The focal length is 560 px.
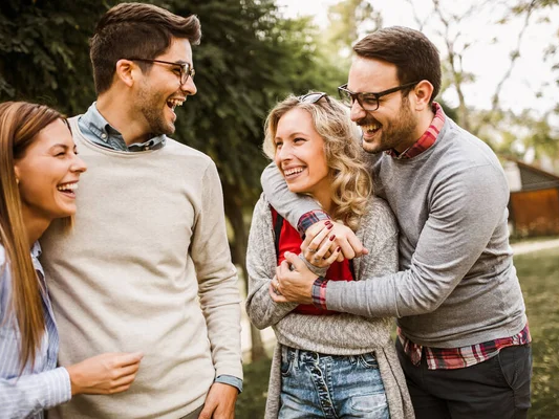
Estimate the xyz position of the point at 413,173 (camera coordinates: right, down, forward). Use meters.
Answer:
(0.61, -0.16, 2.53)

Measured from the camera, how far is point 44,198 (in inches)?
76.0

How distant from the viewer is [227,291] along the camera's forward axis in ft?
8.46

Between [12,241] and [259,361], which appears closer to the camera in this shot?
[12,241]

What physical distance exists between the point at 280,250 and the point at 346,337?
1.67 feet

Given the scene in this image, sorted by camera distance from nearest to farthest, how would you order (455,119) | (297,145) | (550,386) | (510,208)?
(297,145) → (550,386) → (455,119) → (510,208)

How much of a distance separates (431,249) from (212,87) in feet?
16.4

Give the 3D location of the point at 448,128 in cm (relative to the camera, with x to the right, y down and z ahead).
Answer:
(77, -37, 256)

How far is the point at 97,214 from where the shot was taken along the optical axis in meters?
2.16

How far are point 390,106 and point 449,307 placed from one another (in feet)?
3.14

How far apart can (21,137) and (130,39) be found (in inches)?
28.5

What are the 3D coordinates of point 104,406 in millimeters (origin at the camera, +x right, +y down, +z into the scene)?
(-663, 749, 2095)

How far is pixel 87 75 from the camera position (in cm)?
488

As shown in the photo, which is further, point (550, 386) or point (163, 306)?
point (550, 386)

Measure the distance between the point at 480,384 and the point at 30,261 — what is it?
199cm

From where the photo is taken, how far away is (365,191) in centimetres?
256

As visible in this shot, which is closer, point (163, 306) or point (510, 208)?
point (163, 306)

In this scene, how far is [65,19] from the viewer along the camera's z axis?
14.4 feet

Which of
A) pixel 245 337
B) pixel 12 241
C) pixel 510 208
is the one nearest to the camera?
pixel 12 241

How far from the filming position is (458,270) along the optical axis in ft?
7.65

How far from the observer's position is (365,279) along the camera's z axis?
2.46 m

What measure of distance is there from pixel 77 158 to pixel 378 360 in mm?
1493

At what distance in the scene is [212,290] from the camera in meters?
2.59
